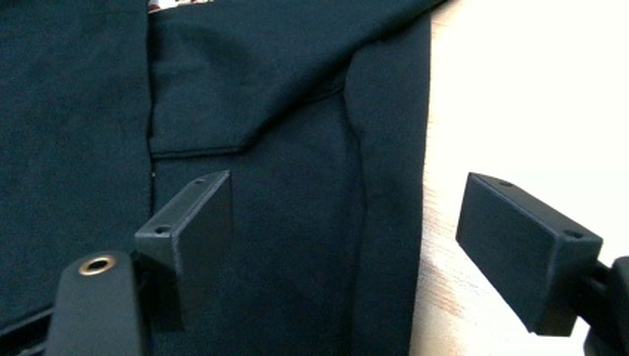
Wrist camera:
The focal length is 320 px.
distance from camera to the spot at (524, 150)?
roughly 5.4 inches
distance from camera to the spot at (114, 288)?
roughly 2.1 inches
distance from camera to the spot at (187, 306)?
roughly 2.6 inches
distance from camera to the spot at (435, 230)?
roughly 4.8 inches
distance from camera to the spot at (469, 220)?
roughly 3.4 inches
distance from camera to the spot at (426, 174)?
roughly 5.3 inches
